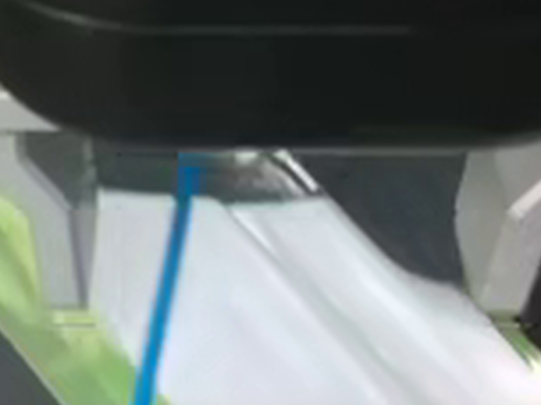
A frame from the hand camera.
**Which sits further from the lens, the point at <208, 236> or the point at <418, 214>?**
point at <418, 214>

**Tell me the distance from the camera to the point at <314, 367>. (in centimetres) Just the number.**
50.9

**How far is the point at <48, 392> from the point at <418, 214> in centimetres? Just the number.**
36.2

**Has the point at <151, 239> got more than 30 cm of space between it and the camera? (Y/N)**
Y

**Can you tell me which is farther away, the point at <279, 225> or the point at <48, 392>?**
point at <279, 225>

